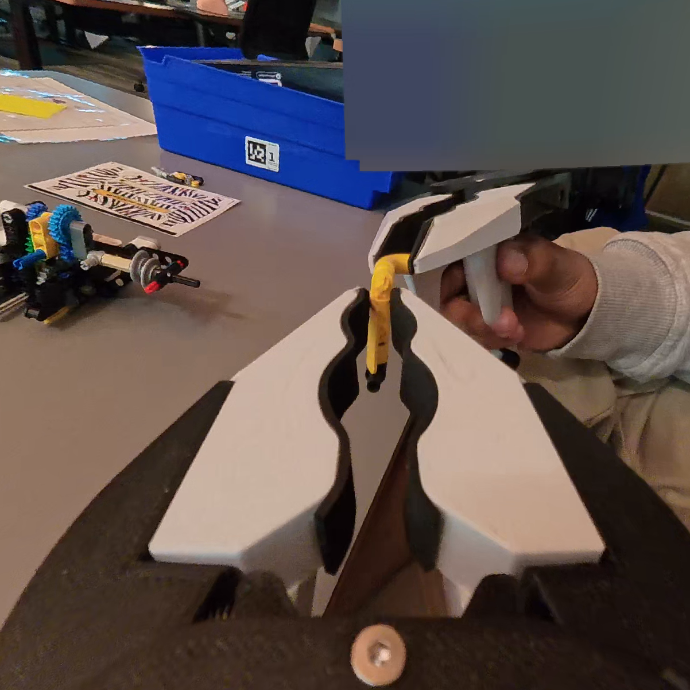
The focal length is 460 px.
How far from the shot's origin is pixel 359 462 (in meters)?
0.233

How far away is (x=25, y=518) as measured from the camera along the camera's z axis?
19.0 centimetres

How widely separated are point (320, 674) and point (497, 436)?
0.154 feet

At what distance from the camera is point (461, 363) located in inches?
3.92

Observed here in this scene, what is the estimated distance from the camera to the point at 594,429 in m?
0.362

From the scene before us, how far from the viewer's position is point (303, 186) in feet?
1.757

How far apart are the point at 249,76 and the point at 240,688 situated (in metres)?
0.594

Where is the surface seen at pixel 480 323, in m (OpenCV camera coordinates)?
(0.078, -0.012, 0.254)

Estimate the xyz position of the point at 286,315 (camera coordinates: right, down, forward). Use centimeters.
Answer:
(-3.8, -2.1, 33.0)

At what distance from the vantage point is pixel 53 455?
21.4 centimetres

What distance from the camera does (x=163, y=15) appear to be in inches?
88.46

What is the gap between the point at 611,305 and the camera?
277 mm

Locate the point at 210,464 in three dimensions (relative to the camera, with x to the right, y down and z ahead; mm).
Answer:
(-21, 20, 80)

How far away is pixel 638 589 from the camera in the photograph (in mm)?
57
